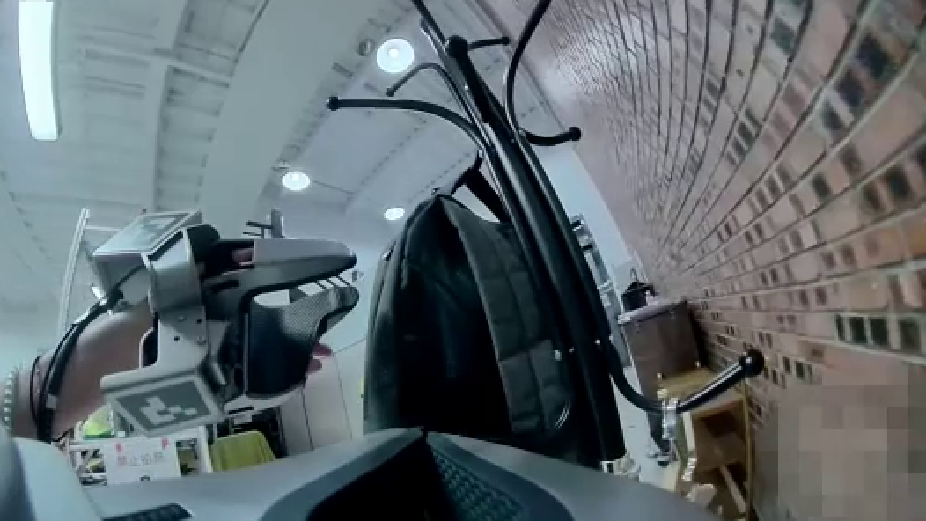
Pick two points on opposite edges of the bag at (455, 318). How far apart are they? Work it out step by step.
Physical size ≈ 16.3 cm
Endpoints: (372, 307), (547, 332)
Size in the image = √((547 − 372)² + (332 − 307)²) = 177 px
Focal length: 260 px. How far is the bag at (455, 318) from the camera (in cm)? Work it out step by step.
Distance = focal length × physical size ÷ size in the image = 260 × 16.3 ÷ 177 = 23.9 cm
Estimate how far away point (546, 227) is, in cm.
24.6
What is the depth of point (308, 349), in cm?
19.0
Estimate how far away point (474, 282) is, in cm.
24.6
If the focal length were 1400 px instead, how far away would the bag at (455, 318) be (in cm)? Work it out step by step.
Distance = focal length × physical size ÷ size in the image = 1400 × 16.3 ÷ 177 = 128.9 cm
